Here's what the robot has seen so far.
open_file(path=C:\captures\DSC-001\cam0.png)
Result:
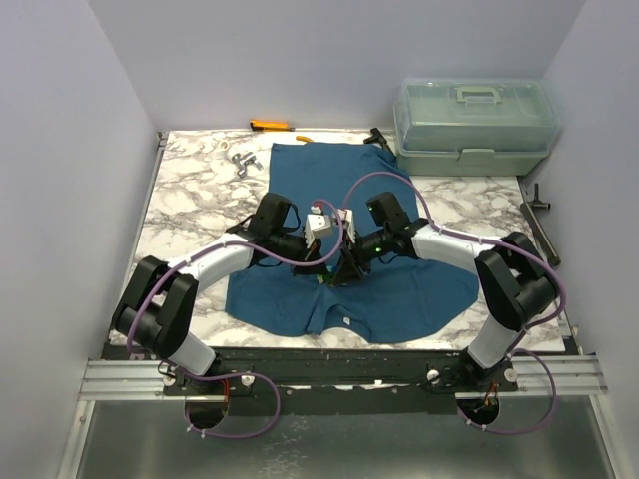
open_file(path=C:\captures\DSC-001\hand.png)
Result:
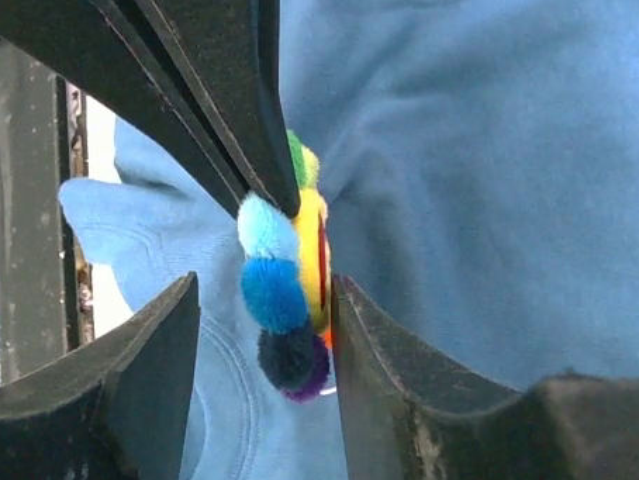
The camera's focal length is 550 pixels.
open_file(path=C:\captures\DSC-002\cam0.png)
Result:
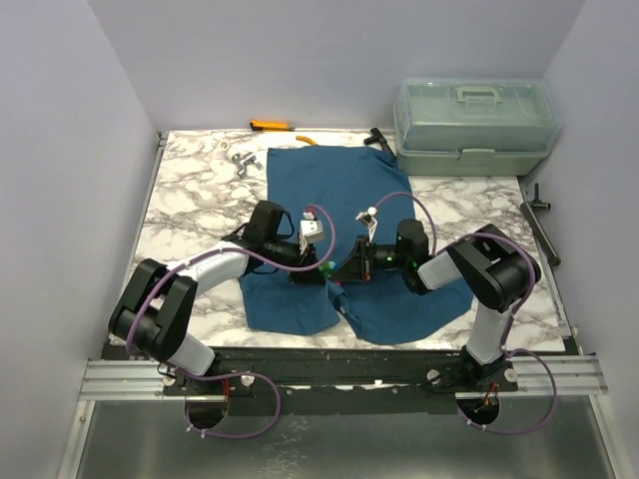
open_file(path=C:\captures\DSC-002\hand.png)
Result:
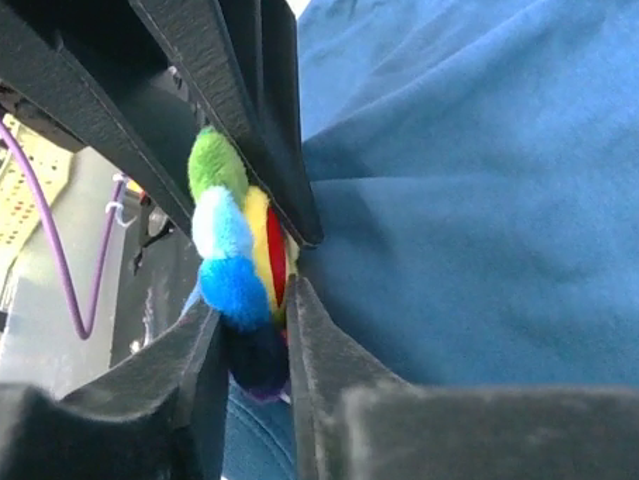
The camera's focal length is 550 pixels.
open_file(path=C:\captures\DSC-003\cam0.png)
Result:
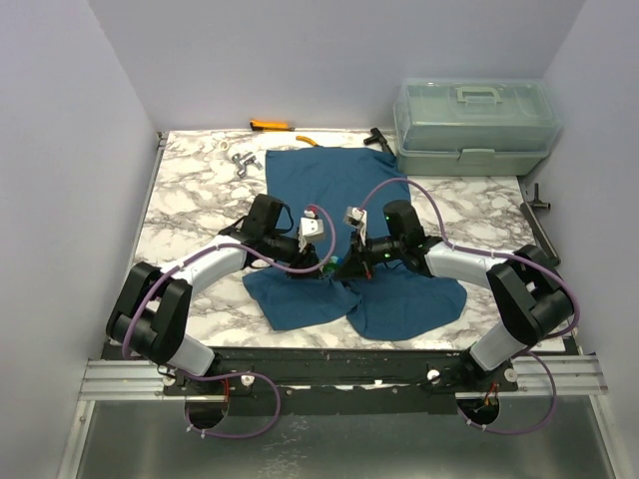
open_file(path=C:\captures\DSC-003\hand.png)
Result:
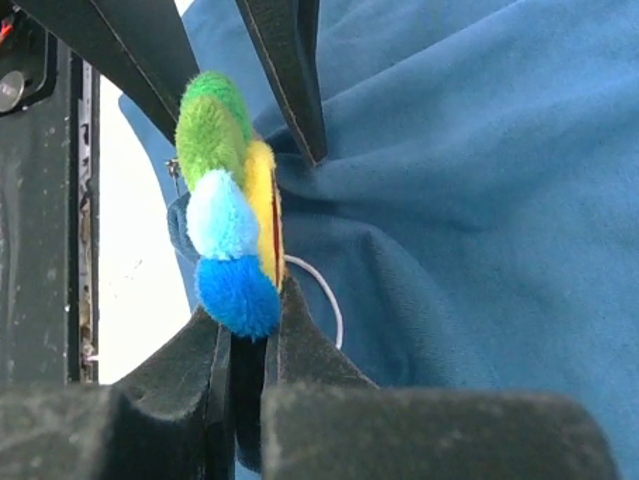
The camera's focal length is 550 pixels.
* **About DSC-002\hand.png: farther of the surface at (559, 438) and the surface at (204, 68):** the surface at (204, 68)
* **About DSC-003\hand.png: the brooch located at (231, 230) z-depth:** 9 centimeters
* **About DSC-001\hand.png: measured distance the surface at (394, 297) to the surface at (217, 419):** 9 centimeters
